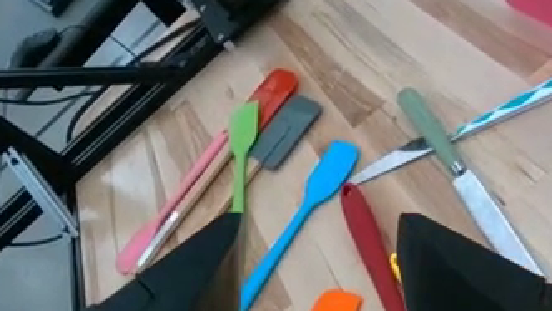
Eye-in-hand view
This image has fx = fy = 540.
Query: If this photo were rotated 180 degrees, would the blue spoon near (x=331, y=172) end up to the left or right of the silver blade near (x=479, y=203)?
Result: right
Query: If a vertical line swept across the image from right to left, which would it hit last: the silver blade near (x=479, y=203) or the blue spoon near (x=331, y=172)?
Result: the blue spoon
